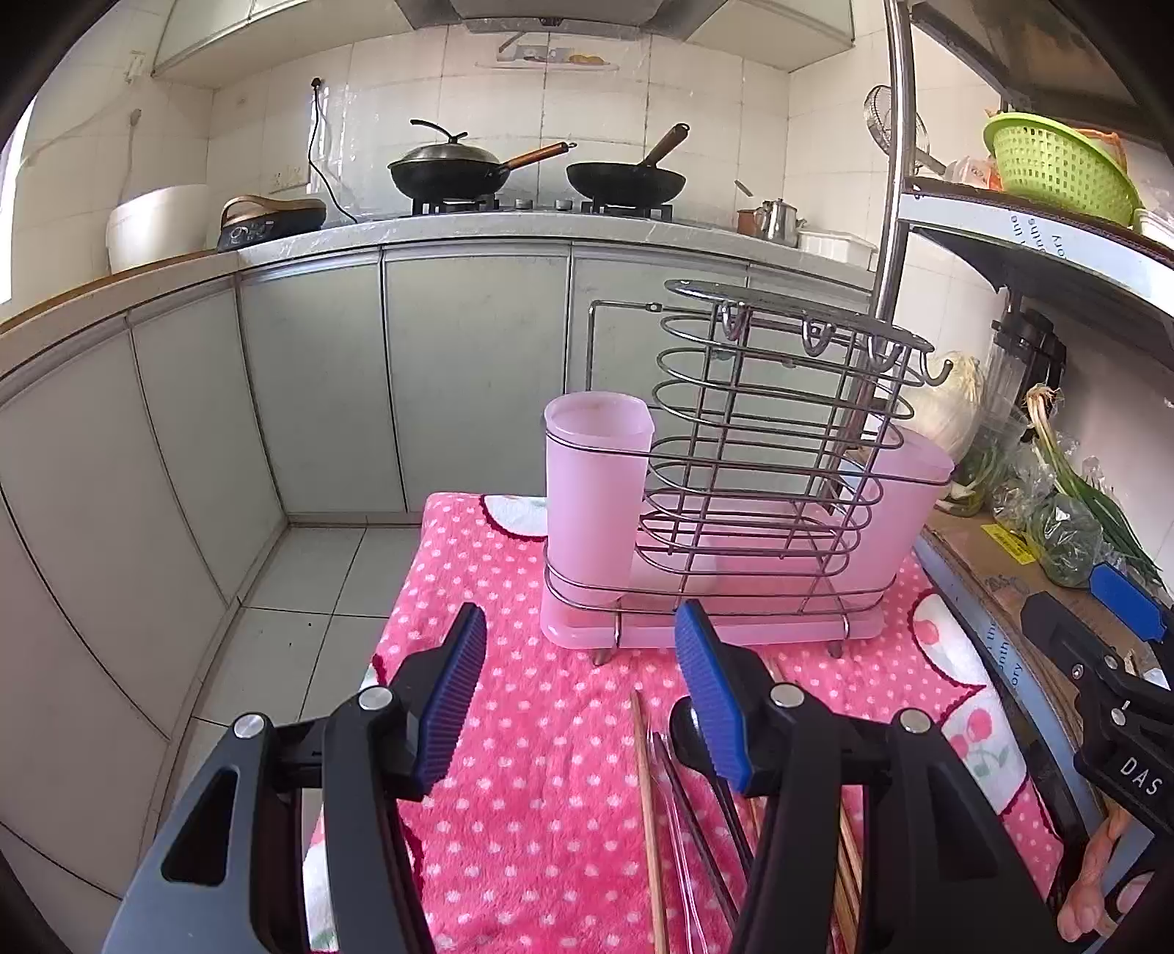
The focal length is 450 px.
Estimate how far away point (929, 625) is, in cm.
32.1
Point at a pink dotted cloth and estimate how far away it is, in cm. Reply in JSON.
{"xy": [532, 833], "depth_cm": 19.6}
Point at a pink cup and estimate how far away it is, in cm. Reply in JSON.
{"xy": [593, 492], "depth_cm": 24.3}
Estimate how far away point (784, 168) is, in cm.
116.3
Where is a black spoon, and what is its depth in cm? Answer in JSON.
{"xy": [690, 750], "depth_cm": 23.7}
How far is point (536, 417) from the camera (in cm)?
102.2
